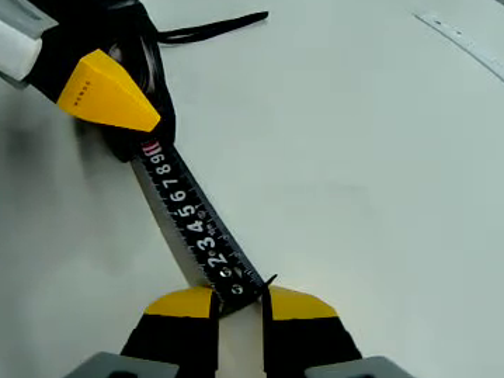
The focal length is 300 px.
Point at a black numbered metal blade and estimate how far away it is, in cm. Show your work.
Location: (205, 239)
Edge pixels: (179, 236), (215, 212)
Size in the image = √((215 − 179)² + (236 − 212)²) = 43 px
Actual size ≈ 2.0 cm
Distance = focal length × actual size ÷ size in the image = 300 × 2.0 ÷ 43 = 14.0 cm
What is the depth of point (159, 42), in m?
0.258
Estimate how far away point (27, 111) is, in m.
0.202
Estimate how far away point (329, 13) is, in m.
0.308
